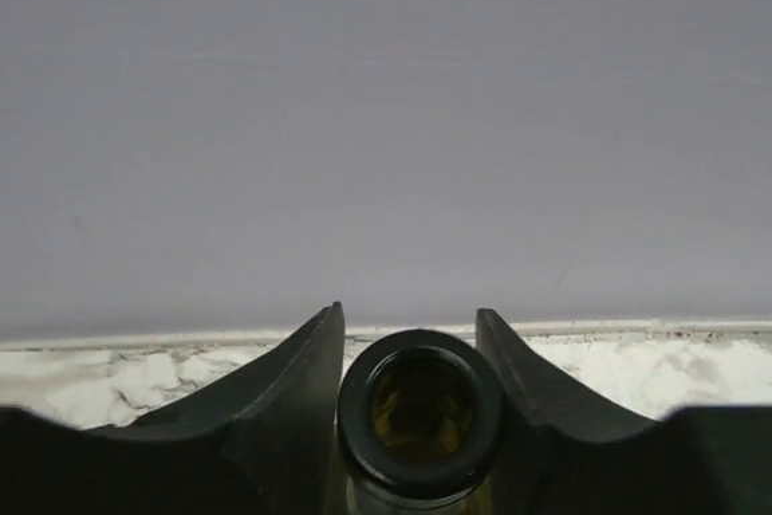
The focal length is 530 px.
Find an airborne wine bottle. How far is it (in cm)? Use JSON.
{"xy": [421, 396], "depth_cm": 10.3}
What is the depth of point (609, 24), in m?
0.217
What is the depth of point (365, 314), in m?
0.411
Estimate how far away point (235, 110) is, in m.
0.237
